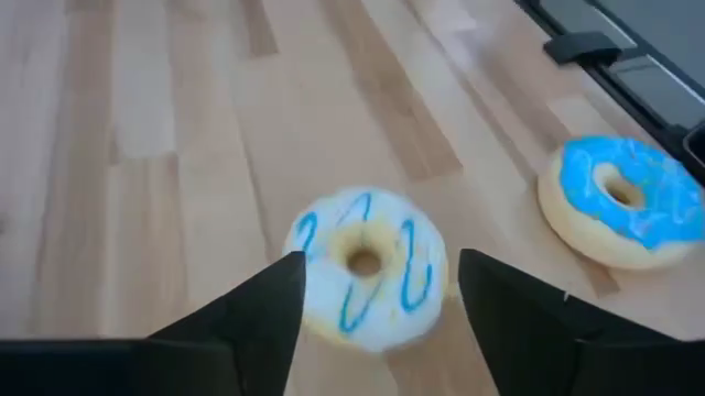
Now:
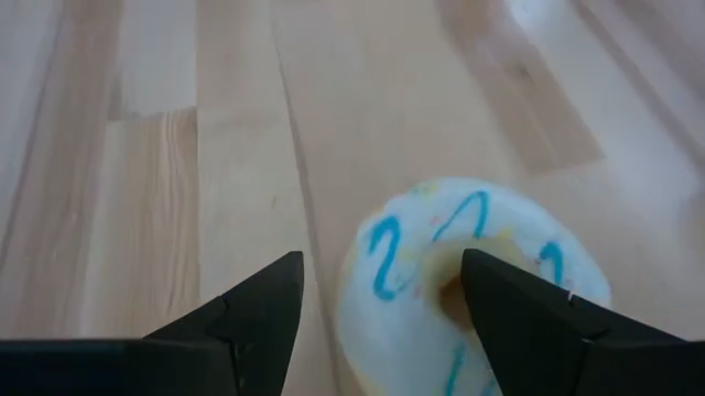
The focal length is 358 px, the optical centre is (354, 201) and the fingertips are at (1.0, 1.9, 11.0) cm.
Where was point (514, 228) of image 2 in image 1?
[386, 213]
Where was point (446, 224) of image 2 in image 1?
[345, 214]
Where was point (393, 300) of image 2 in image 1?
[313, 262]
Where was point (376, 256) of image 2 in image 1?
[301, 237]
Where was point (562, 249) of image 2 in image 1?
[415, 222]
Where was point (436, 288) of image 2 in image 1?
[343, 255]
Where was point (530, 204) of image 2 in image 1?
[398, 198]
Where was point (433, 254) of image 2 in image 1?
[338, 233]
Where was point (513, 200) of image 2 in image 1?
[387, 196]
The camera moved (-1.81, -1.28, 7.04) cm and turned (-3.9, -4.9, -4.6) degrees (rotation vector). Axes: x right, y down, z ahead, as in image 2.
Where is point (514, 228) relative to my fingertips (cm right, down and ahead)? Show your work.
In image 1: (386, 213)
Lens distortion: small
With the camera's turn undone = (386, 213) rotated by (3.9, 4.9, 4.6) degrees = (417, 192)
Disparity in x = 417 - 514 = -97 px
Pixels from centre = 417 - 354 = 63 px
Depth = (focal length * move right - pixels from centre * move ahead) / disparity = (358 * (-1.81) - 63 * 7.04) / (-97) = (-647.98 - 443.52) / (-97) = -1091.5 / (-97) = 11.3 cm
Right of the camera = (x - centre x) * depth / focal length = (514 - 354) * 11.3 / 358 = 5.1 cm
Down from the camera = (y - centre y) * depth / focal length = (228 - 201) * 11.3 / 358 = 0.9 cm
From the fingertips = (right, down, depth) - fingertips = (5.1, 0.9, 11.3) - (1.0, 1.9, 11.0) = (4.1, -1.0, 0.3) cm
Between the fingers? maybe
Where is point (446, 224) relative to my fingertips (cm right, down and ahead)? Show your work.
In image 1: (345, 214)
Lens distortion: small
With the camera's turn undone = (345, 214) rotated by (3.9, 4.9, 4.6) degrees = (376, 190)
Disparity in x = 376 - 446 = -70 px
Pixels from centre = 376 - 354 = 22 px
Depth = (focal length * move right - pixels from centre * move ahead) / disparity = (358 * (-1.81) - 22 * 7.04) / (-70) = (-647.98 - 154.88) / (-70) = -802.86 / (-70) = 11.5 cm
Right of the camera = (x - centre x) * depth / focal length = (446 - 354) * 11.5 / 358 = 3.0 cm
Down from the camera = (y - centre y) * depth / focal length = (224 - 201) * 11.5 / 358 = 0.7 cm
From the fingertips = (right, down, depth) - fingertips = (3.0, 0.7, 11.5) - (1.0, 1.9, 11.0) = (2.0, -1.2, 0.5) cm
Between the fingers? maybe
